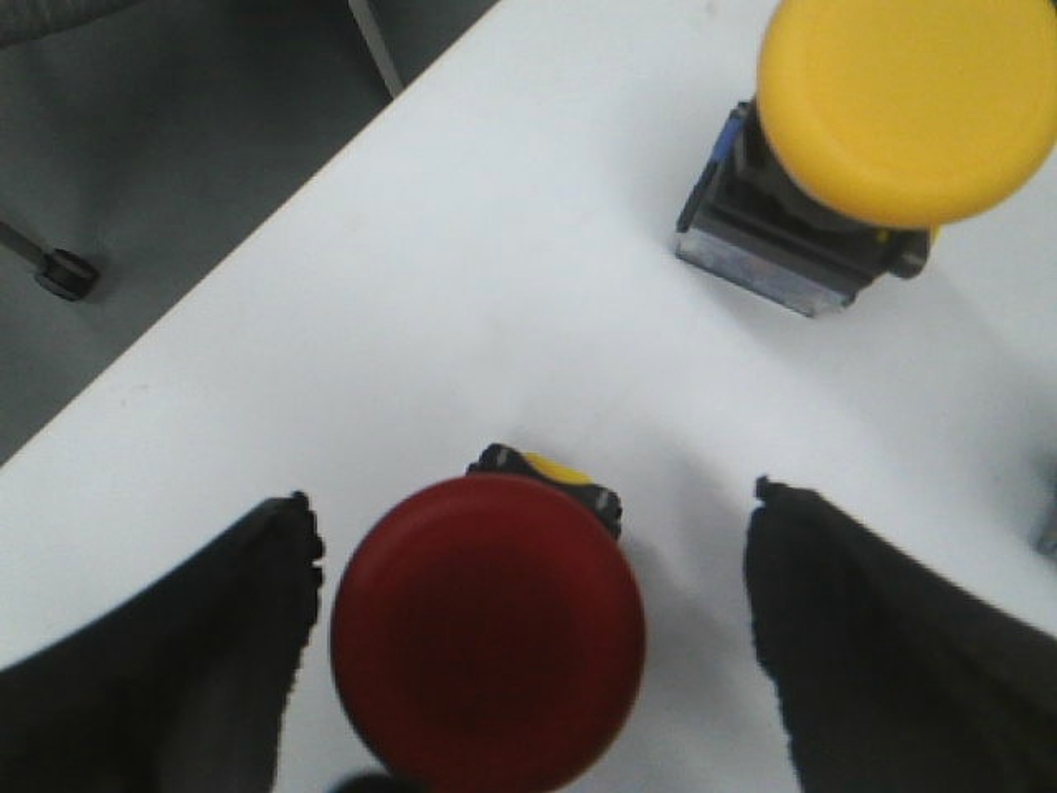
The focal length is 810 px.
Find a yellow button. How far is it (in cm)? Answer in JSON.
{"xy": [909, 111], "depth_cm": 10.0}
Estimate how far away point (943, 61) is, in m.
0.100
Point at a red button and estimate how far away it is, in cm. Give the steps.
Pixel: (489, 628)
Opposite edges: (332, 633), (643, 633)
Apparent span = 643 - 332 = 311 px
Real span ≈ 3.7 cm
Depth = focal length × real span / apparent span = 810 × 3.7 / 311 = 9.6 cm
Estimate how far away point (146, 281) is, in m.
0.949
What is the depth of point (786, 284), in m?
0.158
